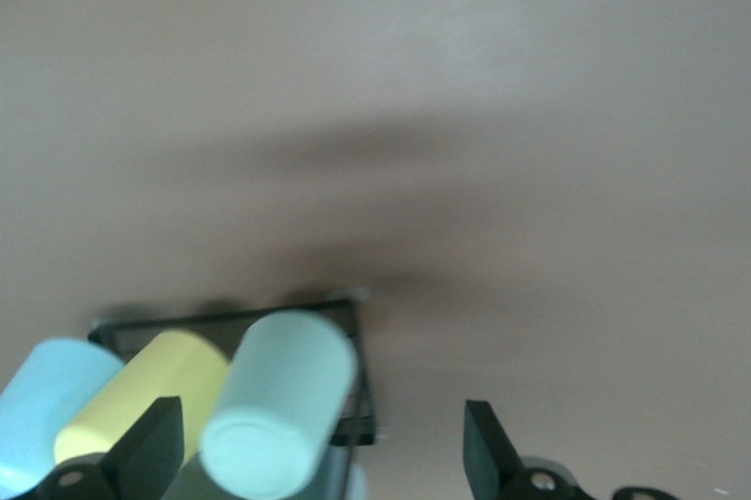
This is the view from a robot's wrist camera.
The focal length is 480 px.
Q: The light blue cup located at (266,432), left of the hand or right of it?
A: left
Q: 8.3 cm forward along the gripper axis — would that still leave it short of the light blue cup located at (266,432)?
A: no
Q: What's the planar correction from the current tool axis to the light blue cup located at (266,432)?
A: 3.3 cm to the left, 4.1 cm down
